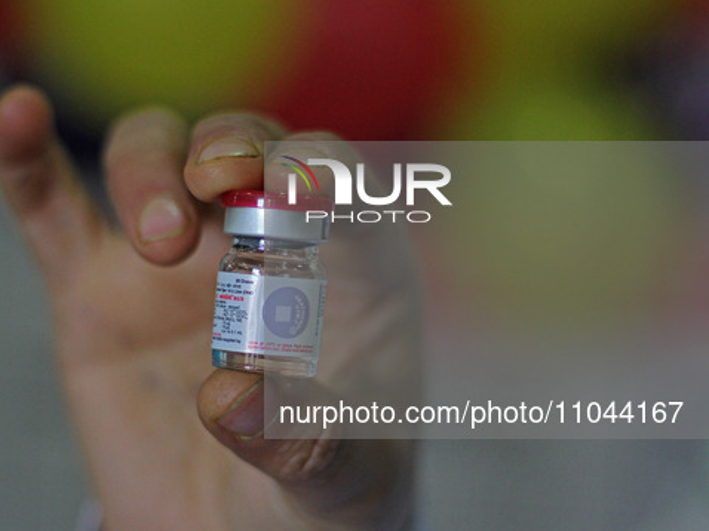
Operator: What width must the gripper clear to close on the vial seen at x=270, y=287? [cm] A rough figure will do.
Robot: 2
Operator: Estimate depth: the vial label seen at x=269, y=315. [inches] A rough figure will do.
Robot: 10
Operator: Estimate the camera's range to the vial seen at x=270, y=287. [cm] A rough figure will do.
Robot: 26
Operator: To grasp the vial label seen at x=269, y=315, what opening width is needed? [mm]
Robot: 22
